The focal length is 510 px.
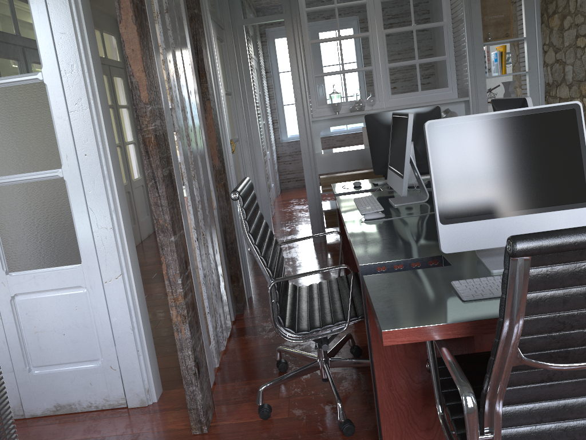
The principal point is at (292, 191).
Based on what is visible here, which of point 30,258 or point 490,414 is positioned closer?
point 490,414

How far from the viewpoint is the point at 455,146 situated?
5.17ft

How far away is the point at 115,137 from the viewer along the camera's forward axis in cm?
867

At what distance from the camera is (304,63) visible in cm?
473

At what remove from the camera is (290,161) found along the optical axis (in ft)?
28.4

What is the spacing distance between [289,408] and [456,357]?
985 mm

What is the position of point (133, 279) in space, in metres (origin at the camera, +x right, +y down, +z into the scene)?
(-0.75, 0.41, 2.38)

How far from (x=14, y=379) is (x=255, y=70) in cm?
569

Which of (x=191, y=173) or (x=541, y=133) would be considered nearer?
(x=541, y=133)

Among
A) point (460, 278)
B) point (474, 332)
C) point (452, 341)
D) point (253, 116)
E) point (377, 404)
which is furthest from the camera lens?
point (253, 116)

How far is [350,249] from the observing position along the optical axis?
3.22 meters

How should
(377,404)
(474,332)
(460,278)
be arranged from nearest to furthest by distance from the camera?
(474,332)
(460,278)
(377,404)

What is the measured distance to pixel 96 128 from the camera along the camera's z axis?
2.25 metres

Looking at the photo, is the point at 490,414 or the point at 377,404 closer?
the point at 490,414

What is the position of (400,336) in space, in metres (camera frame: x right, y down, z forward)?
(0.27, 0.36, 1.28)

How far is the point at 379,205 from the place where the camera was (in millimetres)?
2694

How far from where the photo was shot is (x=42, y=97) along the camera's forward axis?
2.24 meters

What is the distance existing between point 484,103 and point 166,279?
373 cm

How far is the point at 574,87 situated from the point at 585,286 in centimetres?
378

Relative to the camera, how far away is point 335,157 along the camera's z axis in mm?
4864

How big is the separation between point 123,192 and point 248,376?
1.12m

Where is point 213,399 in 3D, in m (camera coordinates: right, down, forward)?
(-0.38, 0.99, 2.43)

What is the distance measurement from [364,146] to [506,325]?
4092mm
